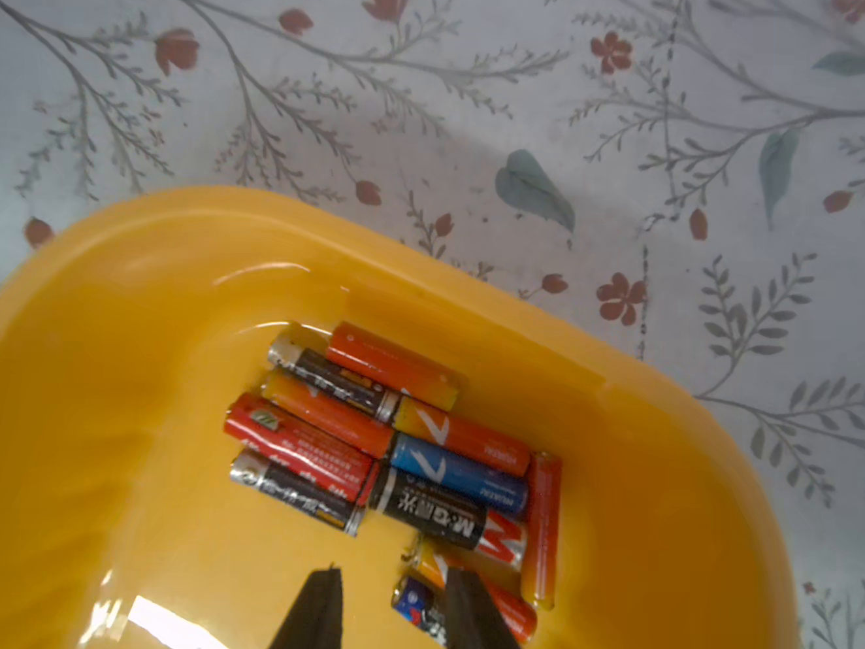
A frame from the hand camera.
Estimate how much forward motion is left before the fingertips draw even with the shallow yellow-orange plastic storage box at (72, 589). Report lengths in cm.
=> 2.2 cm.
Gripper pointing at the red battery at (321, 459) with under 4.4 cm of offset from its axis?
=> Yep.
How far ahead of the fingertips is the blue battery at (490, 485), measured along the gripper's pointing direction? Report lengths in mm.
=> 42 mm.
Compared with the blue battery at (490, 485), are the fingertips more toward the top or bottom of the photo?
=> Bottom.
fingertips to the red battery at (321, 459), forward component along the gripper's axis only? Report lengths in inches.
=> 1.6 in.
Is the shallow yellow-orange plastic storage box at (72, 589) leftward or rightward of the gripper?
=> Left.
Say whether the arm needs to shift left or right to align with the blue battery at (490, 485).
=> Right.
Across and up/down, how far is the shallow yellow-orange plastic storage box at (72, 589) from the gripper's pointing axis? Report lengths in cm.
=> 9.4 cm to the left, 2.8 cm down.
